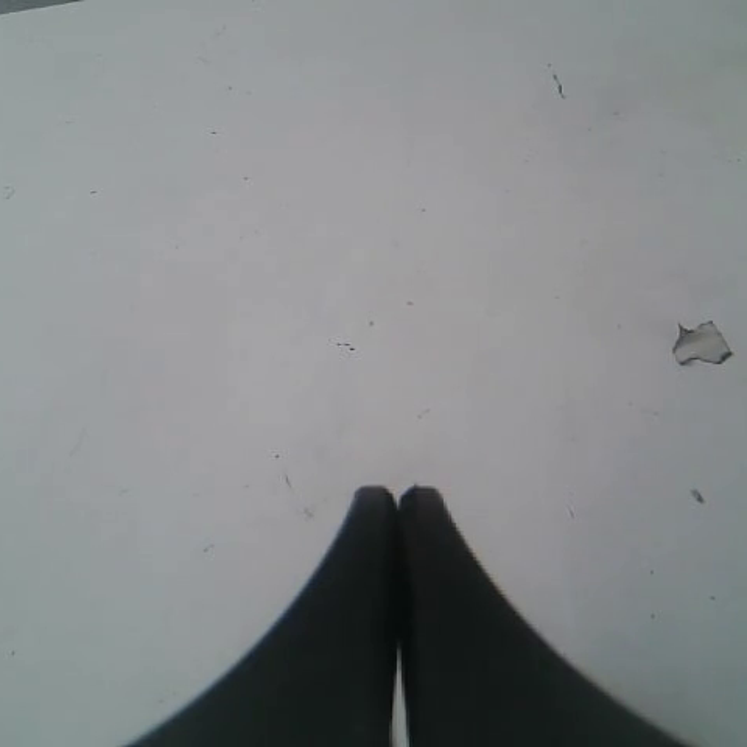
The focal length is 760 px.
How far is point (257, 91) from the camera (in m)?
0.489
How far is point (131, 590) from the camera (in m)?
0.256
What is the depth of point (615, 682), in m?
0.216
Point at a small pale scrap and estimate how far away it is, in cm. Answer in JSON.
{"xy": [702, 343], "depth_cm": 29.8}
